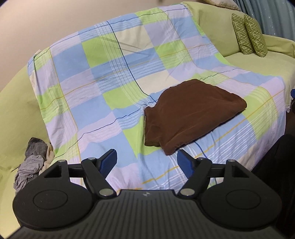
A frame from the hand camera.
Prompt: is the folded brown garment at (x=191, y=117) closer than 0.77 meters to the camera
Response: yep

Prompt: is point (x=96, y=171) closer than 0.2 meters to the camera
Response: yep

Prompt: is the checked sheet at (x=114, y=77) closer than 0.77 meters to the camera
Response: yep

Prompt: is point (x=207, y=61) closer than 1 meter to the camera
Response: yep

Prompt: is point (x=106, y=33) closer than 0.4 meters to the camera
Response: nope

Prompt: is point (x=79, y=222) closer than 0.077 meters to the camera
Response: yep

